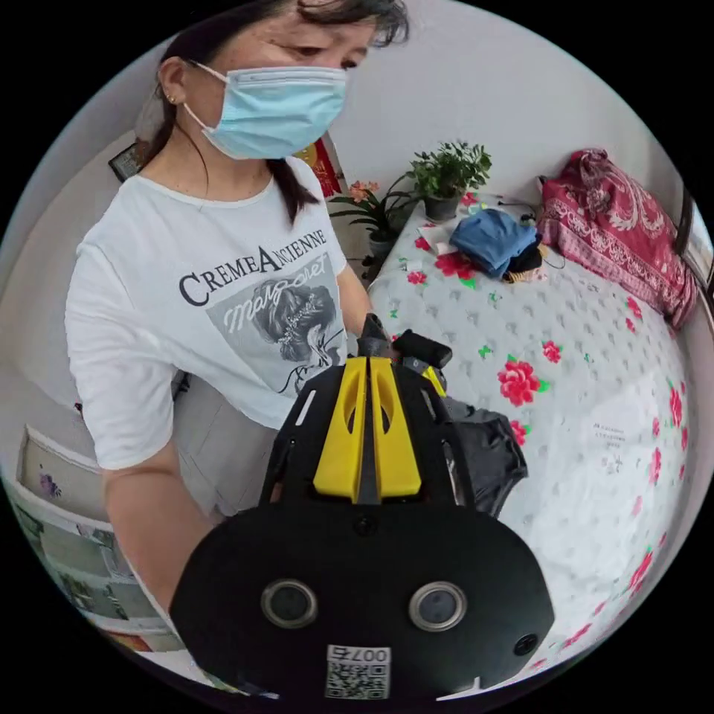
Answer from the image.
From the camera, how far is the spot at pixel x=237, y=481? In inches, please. ~53.6 in
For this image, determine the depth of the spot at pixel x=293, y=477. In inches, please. ~2.4 in
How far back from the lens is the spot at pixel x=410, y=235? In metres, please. ~0.817 m
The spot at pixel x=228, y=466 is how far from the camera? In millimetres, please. ~1438 mm
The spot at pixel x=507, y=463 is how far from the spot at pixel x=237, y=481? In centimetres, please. ~180.2 cm
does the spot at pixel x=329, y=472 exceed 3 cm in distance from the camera yes
